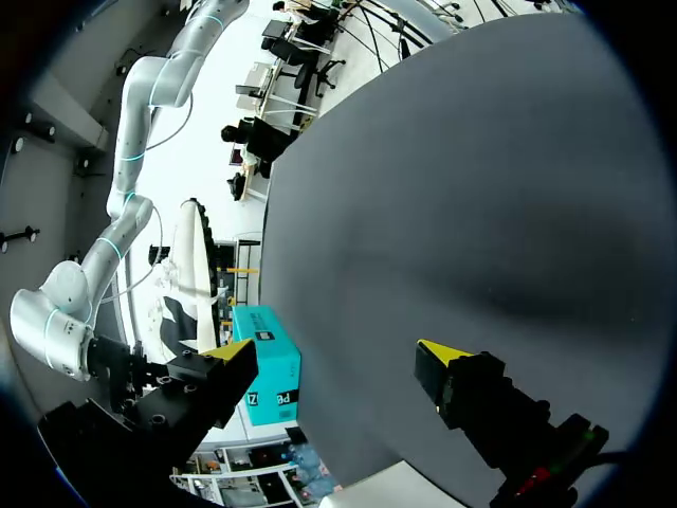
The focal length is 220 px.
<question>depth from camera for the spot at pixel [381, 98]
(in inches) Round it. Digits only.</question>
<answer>13</answer>
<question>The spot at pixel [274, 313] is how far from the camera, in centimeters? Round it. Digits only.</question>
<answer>82</answer>
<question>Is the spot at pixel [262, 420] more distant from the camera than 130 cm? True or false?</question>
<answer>False.</answer>
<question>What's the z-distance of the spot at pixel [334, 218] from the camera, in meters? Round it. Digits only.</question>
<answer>0.46</answer>
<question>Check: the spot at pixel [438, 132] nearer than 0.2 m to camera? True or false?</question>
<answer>False.</answer>
